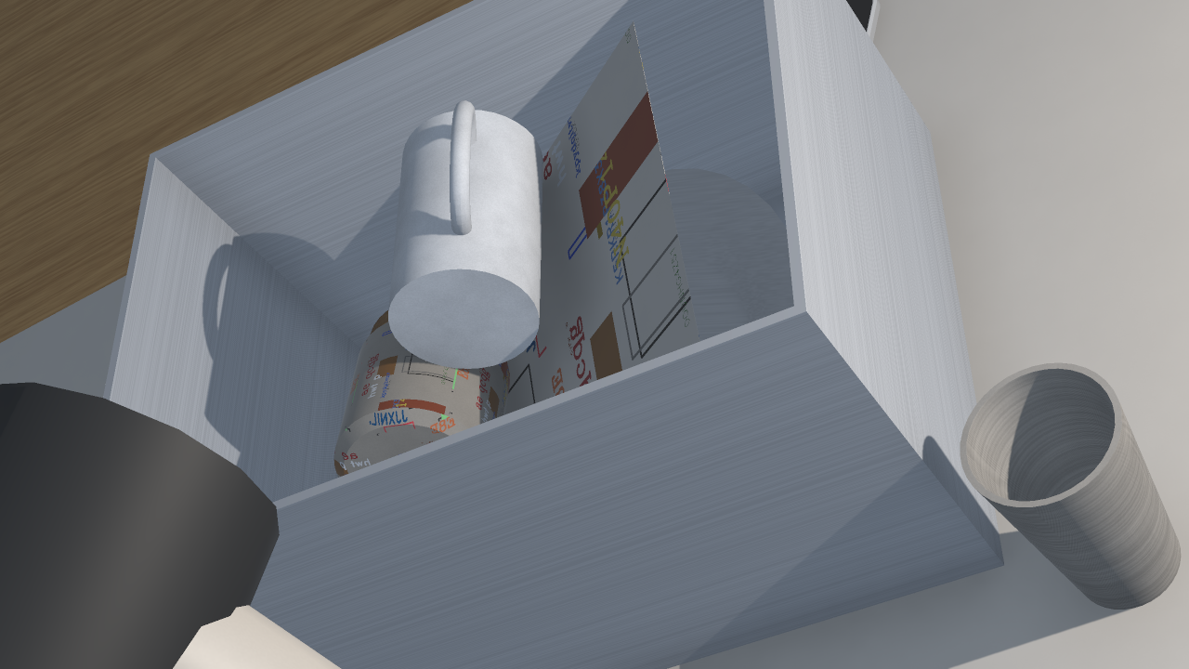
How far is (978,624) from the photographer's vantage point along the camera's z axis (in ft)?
3.09

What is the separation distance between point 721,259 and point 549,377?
0.364 ft

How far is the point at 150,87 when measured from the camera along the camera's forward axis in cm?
312.6

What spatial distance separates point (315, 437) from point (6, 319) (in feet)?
6.23

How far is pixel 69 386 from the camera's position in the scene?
4.805 ft

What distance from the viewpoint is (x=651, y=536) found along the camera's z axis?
93.0 cm

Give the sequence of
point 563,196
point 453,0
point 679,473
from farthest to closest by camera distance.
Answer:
point 453,0, point 563,196, point 679,473

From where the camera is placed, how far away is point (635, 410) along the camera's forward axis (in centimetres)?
85.6

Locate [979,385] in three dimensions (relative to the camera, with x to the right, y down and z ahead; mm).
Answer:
(200, 26, 1022)

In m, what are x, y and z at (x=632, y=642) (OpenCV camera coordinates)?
(0.019, 0.157, 1.003)

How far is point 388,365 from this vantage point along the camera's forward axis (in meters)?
1.02

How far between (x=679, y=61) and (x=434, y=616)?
33.8 cm

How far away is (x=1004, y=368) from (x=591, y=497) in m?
0.25

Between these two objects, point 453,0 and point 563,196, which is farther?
point 453,0

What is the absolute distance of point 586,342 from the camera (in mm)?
1002

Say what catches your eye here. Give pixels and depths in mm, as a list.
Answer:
- cup (1052, 453): 898 mm

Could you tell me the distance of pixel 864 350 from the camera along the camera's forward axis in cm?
86.3

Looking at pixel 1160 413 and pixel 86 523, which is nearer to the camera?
pixel 86 523
